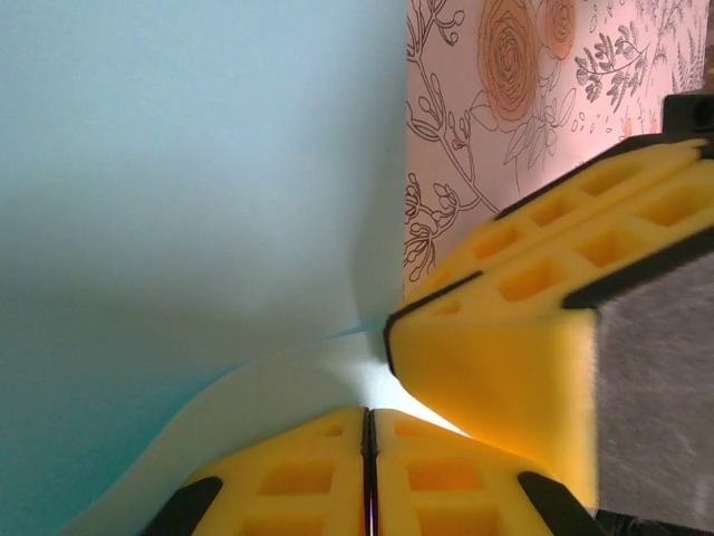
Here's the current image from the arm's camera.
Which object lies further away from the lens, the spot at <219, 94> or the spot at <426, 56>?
spot at <426, 56>
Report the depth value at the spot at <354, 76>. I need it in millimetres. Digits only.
85
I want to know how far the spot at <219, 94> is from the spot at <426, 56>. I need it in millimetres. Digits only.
56
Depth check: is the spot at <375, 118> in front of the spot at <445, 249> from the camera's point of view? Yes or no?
yes
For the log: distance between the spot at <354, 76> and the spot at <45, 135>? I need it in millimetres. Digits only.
55
